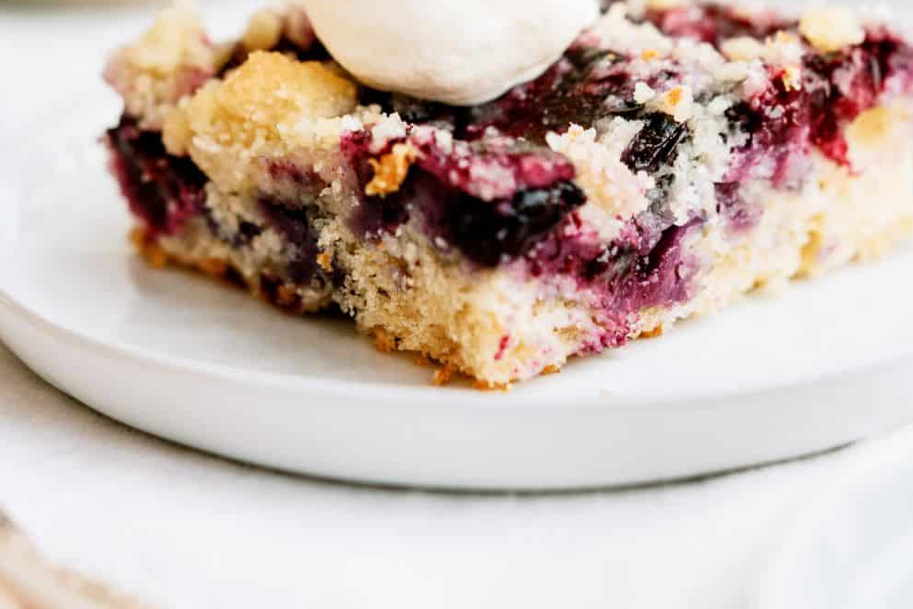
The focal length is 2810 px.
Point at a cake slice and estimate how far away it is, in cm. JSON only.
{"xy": [526, 174], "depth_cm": 30.9}
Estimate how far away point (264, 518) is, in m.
0.297
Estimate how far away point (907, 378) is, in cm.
30.5
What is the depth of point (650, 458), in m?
0.298
